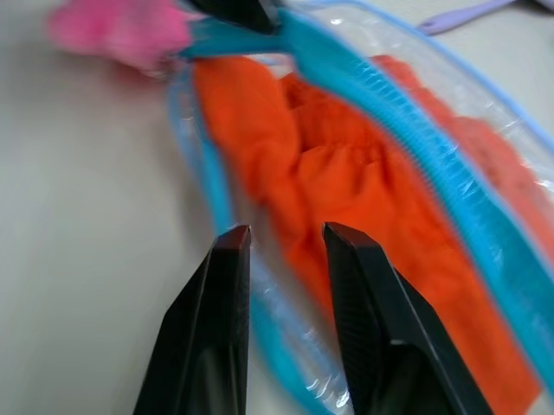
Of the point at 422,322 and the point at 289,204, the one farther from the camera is the point at 289,204.
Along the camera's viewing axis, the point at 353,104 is 0.110 metres out.
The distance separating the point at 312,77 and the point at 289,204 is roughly 0.050 metres.
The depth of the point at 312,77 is 0.111 metres.
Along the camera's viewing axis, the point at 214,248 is 0.078 metres out.
